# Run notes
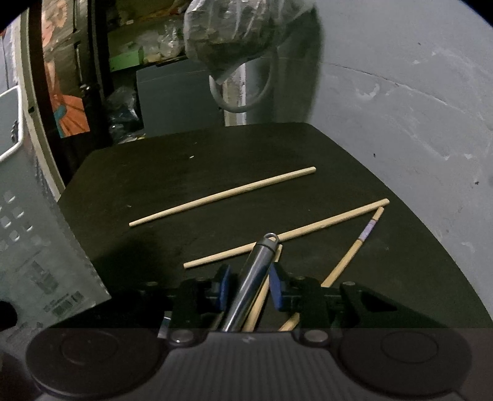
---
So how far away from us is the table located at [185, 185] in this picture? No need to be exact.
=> 11 in
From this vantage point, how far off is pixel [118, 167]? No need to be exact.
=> 13 in
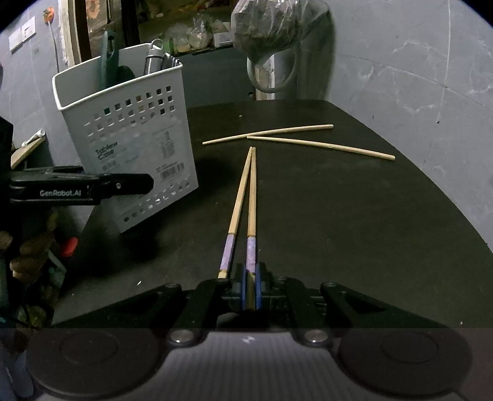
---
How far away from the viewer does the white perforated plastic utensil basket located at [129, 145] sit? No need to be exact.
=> 7 in
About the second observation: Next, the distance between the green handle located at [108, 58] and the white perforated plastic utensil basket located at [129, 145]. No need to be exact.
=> 4 in
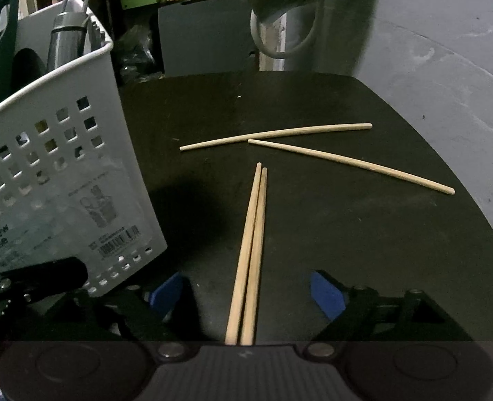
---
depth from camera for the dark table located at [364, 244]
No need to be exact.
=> 7 in
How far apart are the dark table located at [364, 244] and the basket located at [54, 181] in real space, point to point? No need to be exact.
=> 8 in
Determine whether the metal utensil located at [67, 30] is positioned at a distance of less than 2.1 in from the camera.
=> Nope
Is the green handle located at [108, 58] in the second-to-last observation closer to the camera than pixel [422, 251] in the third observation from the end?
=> Yep
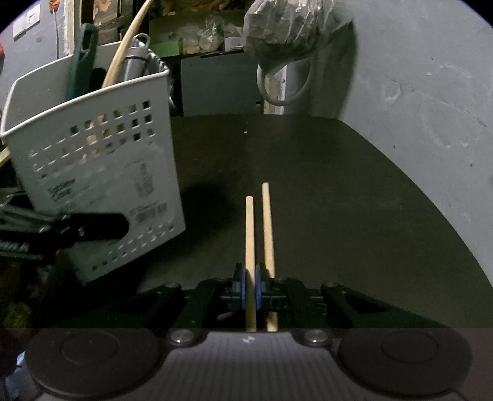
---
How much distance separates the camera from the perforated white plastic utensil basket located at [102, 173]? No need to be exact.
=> 5 in
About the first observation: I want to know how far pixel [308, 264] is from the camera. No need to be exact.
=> 7 in
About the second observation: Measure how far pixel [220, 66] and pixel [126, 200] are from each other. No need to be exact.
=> 42 in
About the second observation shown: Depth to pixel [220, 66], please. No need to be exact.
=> 38 in
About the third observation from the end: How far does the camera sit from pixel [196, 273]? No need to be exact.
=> 7 in
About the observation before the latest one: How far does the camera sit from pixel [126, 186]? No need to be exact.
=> 5 in
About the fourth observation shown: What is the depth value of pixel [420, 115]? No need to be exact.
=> 10 in
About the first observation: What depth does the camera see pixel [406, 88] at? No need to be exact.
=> 8 in
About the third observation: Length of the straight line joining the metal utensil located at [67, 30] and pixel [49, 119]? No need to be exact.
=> 2 in
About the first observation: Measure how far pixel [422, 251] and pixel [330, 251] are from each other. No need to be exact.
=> 4 in
